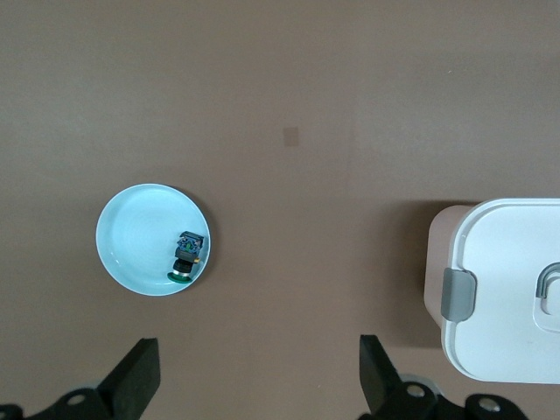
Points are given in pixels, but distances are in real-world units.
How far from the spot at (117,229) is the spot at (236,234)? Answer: 20cm
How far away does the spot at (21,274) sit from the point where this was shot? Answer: It's roughly 57cm from the lens.
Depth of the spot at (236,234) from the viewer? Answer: Roughly 56cm.
